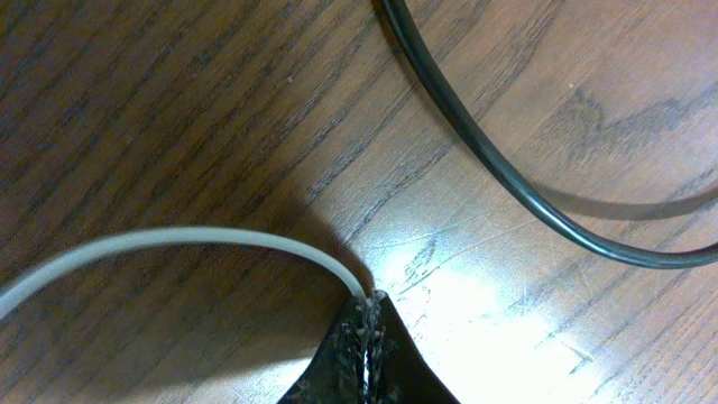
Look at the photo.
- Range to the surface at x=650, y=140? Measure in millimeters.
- 106 millimeters.
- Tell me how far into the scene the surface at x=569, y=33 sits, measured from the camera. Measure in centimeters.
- 9.3 centimeters.
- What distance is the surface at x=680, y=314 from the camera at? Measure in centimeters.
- 12.6 centimeters.
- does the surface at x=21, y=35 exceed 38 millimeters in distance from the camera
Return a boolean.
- True
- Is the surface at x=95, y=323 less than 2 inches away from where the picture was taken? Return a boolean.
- False
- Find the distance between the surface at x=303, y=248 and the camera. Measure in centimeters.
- 9.0 centimeters.
